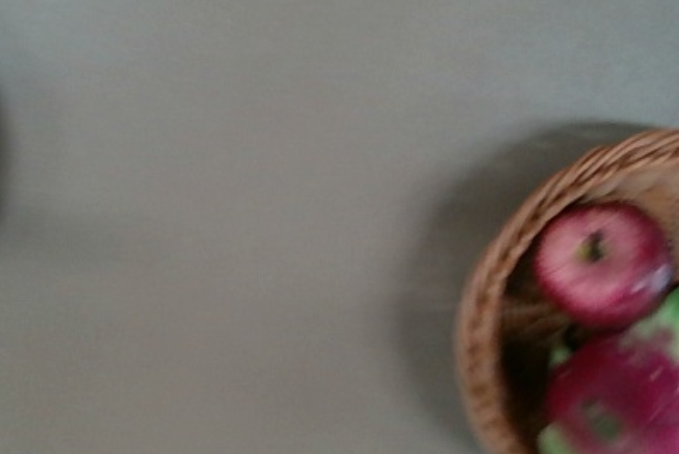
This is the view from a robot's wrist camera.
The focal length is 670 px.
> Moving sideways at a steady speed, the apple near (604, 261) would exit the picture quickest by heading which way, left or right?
right
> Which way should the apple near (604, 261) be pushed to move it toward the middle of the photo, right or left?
left
